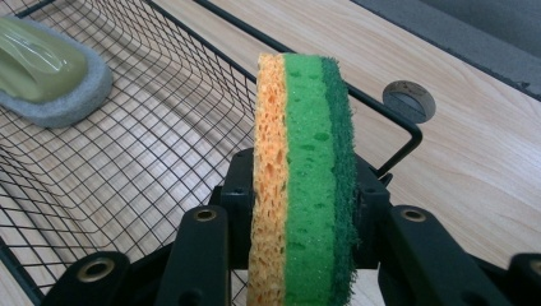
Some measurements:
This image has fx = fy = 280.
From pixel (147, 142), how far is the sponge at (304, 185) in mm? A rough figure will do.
193
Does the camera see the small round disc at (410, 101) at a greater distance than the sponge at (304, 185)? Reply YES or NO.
YES
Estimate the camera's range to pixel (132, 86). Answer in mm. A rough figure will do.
251
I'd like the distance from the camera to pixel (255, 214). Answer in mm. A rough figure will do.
72
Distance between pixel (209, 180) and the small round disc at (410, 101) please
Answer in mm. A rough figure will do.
201
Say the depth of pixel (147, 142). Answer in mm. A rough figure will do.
227
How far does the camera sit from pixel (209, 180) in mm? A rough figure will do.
214
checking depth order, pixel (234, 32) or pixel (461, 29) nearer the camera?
pixel (234, 32)
